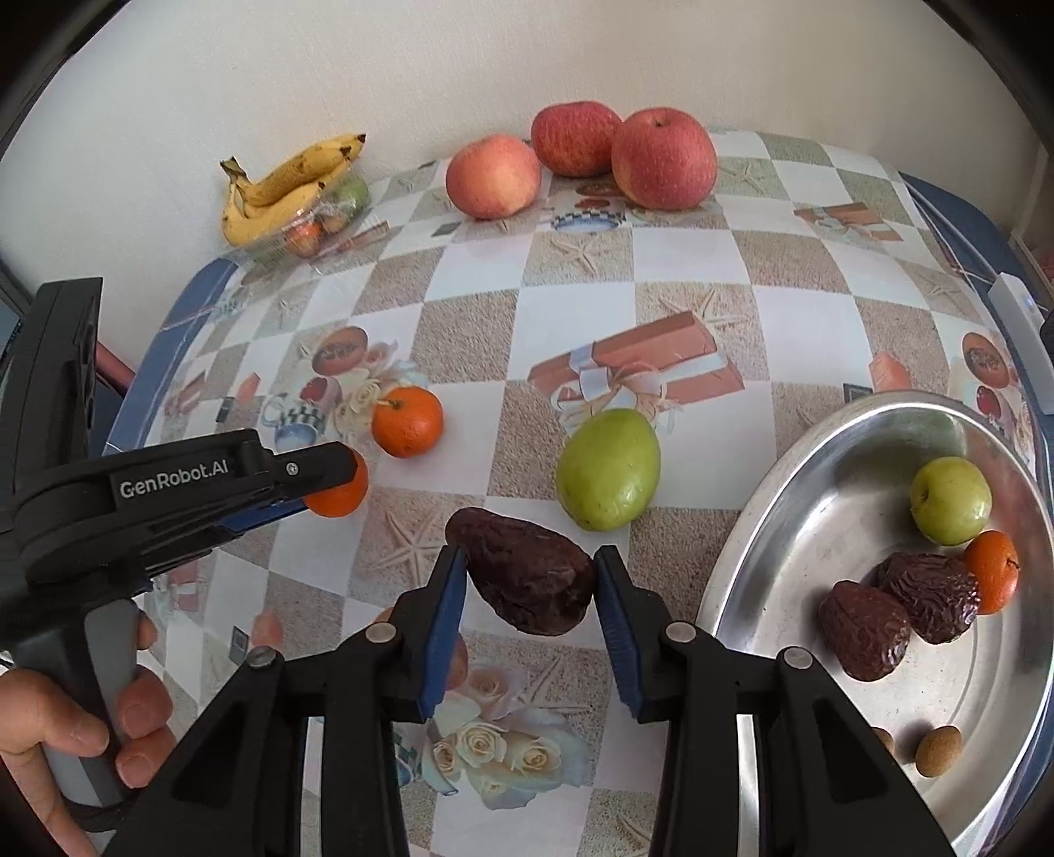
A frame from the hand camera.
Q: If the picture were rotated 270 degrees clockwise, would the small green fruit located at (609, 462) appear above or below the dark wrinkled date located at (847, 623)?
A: Below
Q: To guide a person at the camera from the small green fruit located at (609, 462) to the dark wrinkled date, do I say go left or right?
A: Right
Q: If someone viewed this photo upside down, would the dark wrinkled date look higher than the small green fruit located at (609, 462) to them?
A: Yes
